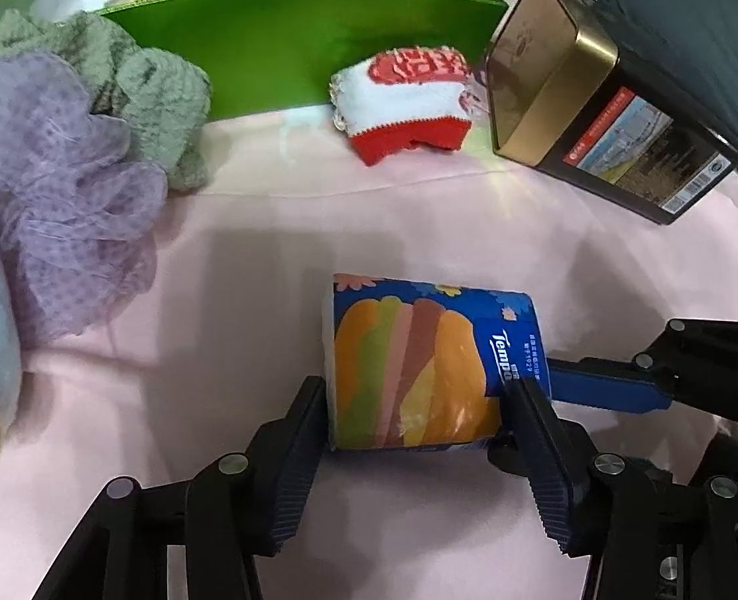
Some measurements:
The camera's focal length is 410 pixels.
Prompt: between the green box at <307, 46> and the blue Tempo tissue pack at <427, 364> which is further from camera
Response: The green box.

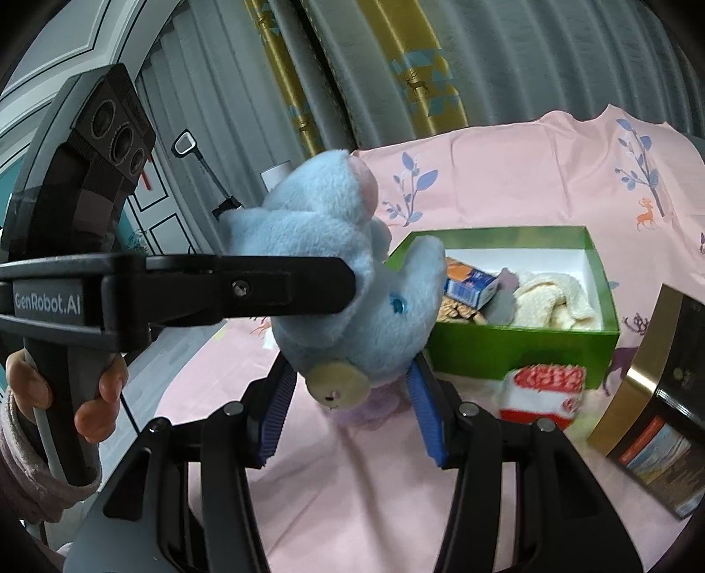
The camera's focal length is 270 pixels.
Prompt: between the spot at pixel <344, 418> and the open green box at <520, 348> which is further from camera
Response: The spot at pixel <344, 418>.

